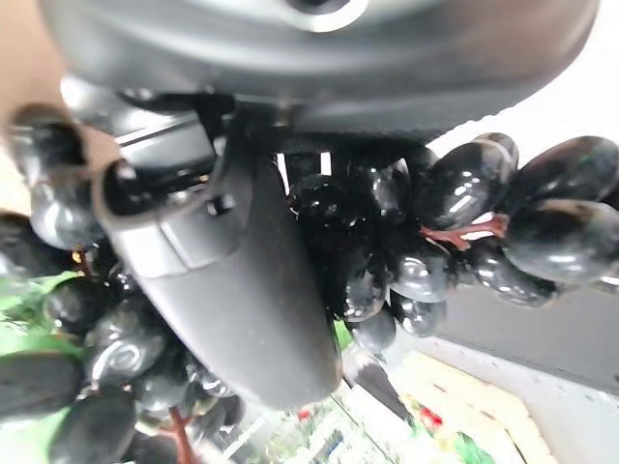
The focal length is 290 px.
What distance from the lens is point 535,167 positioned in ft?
0.266

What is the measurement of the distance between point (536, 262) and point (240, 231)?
7.4 cm

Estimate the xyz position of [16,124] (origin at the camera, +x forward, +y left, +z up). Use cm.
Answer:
(10.1, 10.3, 4.1)

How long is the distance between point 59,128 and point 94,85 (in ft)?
0.278

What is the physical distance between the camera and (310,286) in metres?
0.079

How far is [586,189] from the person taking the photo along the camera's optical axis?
7.6 cm

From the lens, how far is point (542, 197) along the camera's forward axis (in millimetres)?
79

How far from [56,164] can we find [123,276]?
47 mm

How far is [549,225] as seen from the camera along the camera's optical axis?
2.81 inches

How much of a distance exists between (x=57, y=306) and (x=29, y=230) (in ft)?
0.086

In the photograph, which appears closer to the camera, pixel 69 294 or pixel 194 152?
pixel 194 152

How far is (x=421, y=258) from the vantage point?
8.3 centimetres

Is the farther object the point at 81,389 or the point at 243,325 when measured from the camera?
the point at 81,389

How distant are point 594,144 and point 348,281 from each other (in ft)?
0.246

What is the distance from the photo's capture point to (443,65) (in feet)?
0.146

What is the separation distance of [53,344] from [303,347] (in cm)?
8.9

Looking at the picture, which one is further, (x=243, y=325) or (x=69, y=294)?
(x=69, y=294)

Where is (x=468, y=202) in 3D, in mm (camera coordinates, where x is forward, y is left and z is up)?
(76, -42, 10)

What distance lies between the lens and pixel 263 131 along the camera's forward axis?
2.58 inches

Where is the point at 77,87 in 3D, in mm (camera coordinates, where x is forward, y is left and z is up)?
(49, 39, 26)

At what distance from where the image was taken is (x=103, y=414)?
9.0 centimetres
